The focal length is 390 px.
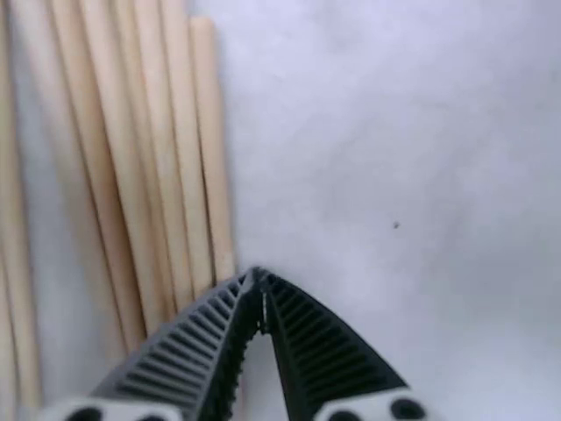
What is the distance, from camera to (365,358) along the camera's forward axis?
0.304 ft

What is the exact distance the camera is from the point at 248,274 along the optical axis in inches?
5.08

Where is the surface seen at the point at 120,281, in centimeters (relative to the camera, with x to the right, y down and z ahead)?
(-5.4, 2.3, 13.3)

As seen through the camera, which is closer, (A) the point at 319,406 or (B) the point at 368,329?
(A) the point at 319,406

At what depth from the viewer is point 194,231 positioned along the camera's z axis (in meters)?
0.127

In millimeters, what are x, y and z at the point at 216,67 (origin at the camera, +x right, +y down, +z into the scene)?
(-18, -40, 110)

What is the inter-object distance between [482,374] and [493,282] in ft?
0.139

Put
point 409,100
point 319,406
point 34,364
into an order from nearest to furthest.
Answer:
point 319,406, point 409,100, point 34,364

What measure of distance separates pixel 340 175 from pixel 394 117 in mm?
23

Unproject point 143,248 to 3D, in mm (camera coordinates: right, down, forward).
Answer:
(-44, 12, 128)

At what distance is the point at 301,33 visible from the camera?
10.8 cm

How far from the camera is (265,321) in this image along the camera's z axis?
121 mm

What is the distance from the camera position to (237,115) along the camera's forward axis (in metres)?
0.117

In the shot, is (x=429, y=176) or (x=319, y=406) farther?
(x=429, y=176)

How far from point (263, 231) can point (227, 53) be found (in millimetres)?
56

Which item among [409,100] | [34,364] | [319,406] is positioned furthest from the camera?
[34,364]

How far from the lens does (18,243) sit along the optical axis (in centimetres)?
12.5

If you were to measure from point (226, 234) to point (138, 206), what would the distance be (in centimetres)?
2.8

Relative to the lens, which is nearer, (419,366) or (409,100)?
(409,100)

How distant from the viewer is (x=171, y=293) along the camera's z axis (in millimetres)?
138

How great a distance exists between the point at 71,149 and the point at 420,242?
0.367 ft

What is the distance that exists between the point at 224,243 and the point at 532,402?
0.458 ft

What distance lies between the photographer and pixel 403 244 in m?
0.132
